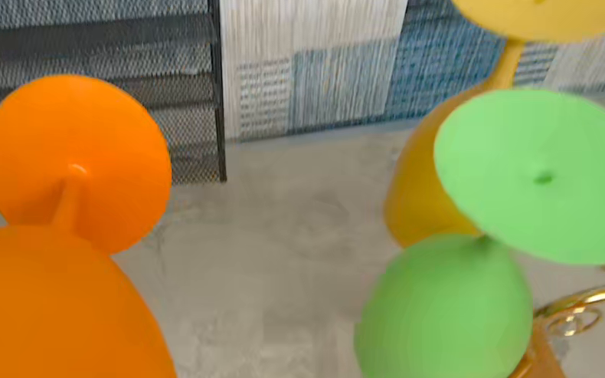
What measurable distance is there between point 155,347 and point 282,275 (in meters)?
0.486

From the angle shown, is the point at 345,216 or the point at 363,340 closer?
the point at 363,340

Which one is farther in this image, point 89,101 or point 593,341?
point 593,341

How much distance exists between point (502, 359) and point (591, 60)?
2.029ft

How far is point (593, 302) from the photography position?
371 millimetres

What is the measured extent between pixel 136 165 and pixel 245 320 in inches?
14.74

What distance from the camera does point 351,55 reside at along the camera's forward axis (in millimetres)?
679

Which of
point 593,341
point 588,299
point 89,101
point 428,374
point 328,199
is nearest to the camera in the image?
point 89,101

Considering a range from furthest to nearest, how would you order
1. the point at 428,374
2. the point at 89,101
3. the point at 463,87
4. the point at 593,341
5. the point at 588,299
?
the point at 463,87 > the point at 593,341 > the point at 588,299 > the point at 428,374 > the point at 89,101

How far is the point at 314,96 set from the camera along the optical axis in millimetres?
704

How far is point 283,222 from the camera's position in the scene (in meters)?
0.617

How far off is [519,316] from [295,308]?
30.4 centimetres

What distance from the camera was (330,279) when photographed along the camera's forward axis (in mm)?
574

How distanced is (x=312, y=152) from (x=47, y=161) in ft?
1.708

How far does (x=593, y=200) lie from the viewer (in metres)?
0.204

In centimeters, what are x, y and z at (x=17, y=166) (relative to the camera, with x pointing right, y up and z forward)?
(-11.1, 0.9, 18.3)

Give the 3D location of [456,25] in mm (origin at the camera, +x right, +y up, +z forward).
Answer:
(172, 180, 690)

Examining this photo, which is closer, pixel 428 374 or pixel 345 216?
pixel 428 374

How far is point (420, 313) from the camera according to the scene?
0.267 m

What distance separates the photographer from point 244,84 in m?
0.662

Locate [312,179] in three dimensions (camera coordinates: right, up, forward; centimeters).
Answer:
(0.5, 0.9, 66.1)

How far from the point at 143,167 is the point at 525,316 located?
0.652 feet

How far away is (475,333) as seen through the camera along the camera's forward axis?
261 millimetres
